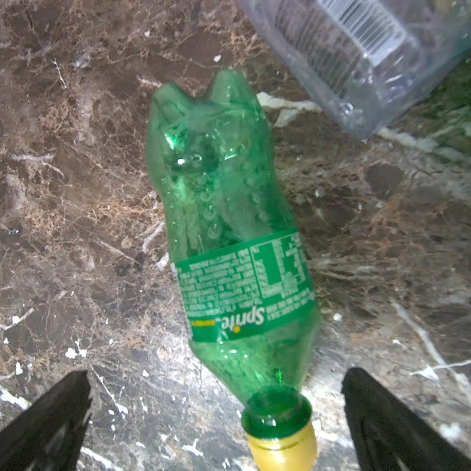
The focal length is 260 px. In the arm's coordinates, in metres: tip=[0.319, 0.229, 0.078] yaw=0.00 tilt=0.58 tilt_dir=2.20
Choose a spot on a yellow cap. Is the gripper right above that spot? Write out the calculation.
Yellow cap: pixel (288, 453)
Spot straight below the gripper: (220, 373)
Error right in the picture ≈ 0.025 m
Error up in the picture ≈ -0.026 m
Picture right, in the arm's axes = (cos(yaw), sin(yaw)) = (cos(0.00), sin(0.00)) = (1.000, 0.000)
Picture up, in the arm's axes = (-sin(yaw), cos(yaw)) = (0.000, 1.000)
Move = error right · picture right + error up · picture up = 0.025 · (1.000, 0.000) + (-0.026) · (0.000, 1.000) = (0.025, -0.026) m
Target = tip + move = (0.319, 0.229) + (0.025, -0.026) = (0.344, 0.203) m
Length of the move = √(0.025² + (-0.026)²) = 0.036 m
Lined up (within 0.02 m)? 0.036 ≥ 0.02, so no
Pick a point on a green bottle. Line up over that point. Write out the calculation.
Green bottle: pixel (236, 251)
Spot straight below the gripper: (220, 373)
Error right in the picture ≈ 0.007 m
Error up in the picture ≈ 0.044 m
Picture right, in the arm's axes = (cos(yaw), sin(yaw)) = (cos(0.00), sin(0.00)) = (1.000, 0.000)
Picture up, in the arm's axes = (-sin(yaw), cos(yaw)) = (0.000, 1.000)
Move = error right · picture right + error up · picture up = 0.007 · (1.000, 0.000) + 0.044 · (0.000, 1.000) = (0.007, 0.044) m
Target = tip + move = (0.319, 0.229) + (0.007, 0.044) = (0.326, 0.273) m
Length of the move = √(0.007² + 0.044²) = 0.045 m
Already lined up (within 0.02 m)? 0.045 ≥ 0.02, so no
